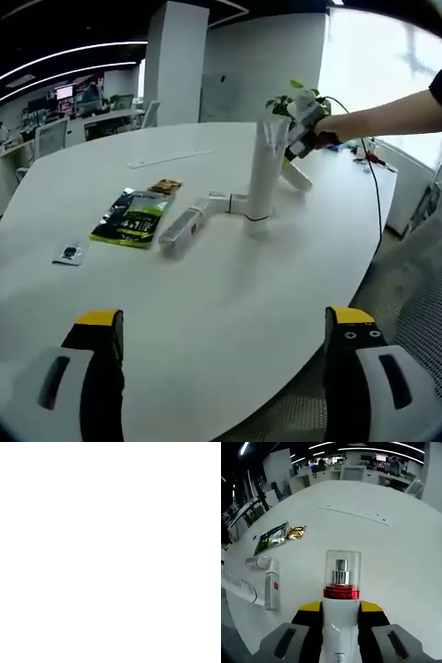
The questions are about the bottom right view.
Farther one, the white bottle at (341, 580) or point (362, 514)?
point (362, 514)

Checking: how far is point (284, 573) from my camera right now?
21.3 centimeters

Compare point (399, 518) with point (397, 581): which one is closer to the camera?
point (397, 581)

